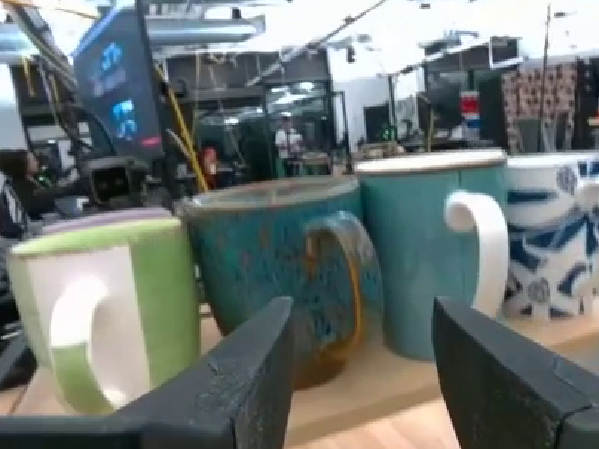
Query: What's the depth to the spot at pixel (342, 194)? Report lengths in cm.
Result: Somewhere near 25.0 cm.
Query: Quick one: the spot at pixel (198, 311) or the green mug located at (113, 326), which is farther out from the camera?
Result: The spot at pixel (198, 311) is more distant.
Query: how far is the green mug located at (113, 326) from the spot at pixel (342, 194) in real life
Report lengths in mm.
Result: 126 mm or so.
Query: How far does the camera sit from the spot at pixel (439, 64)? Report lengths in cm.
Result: The camera is 495.6 cm from the spot at pixel (439, 64).
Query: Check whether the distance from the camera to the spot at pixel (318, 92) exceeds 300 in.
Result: no
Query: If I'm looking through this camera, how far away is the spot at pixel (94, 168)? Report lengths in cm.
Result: About 59.2 cm.
